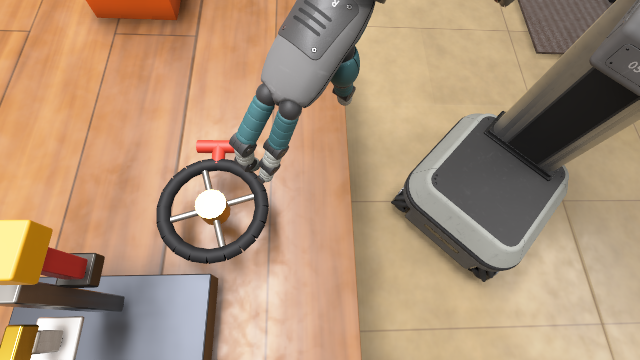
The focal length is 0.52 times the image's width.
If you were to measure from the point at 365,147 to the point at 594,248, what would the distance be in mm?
941

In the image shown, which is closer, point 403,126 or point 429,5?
point 403,126

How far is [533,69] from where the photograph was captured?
1617mm

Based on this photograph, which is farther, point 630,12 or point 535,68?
point 535,68

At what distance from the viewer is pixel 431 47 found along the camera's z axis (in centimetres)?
163.0

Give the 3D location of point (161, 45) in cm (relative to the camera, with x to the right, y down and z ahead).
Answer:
(-25.6, -21.7, 55.1)

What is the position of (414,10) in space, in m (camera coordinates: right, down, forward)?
(0.476, -0.854, 1.720)

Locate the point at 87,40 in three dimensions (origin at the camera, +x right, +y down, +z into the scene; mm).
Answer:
(-371, -223, 545)

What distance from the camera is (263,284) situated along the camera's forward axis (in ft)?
1.370

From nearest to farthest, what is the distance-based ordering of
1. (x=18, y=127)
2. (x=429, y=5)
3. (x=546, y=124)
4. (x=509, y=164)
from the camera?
(x=18, y=127)
(x=546, y=124)
(x=509, y=164)
(x=429, y=5)

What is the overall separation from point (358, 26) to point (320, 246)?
11.77 inches

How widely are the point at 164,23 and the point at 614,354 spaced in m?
1.614

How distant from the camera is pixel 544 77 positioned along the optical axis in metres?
0.916

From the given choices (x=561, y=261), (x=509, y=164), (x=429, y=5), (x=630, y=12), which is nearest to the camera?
(x=630, y=12)

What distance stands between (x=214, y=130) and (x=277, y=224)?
6.69 inches

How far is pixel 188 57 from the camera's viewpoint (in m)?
0.545

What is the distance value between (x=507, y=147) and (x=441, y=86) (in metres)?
0.516

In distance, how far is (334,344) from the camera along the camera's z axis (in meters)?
0.397

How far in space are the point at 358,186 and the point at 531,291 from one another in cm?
71.4

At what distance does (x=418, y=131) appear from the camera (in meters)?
1.441

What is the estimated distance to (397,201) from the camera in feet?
4.043

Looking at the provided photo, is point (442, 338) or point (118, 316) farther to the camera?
point (442, 338)

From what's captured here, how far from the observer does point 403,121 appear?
145.6 cm
